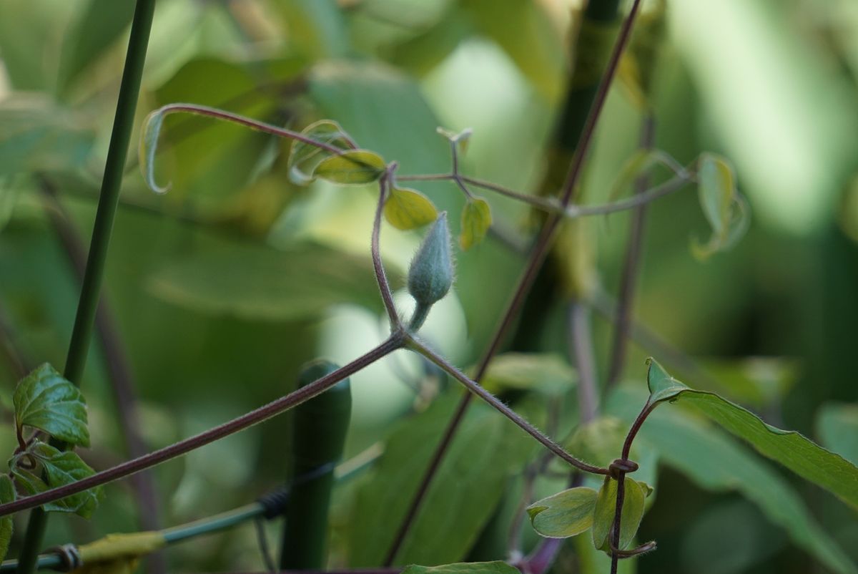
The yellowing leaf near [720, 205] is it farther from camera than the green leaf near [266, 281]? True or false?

False

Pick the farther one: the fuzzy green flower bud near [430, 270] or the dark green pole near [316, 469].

The dark green pole

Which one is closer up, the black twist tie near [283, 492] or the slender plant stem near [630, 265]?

The black twist tie

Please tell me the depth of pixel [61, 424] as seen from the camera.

About 22 cm

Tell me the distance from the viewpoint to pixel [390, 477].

About 30 cm

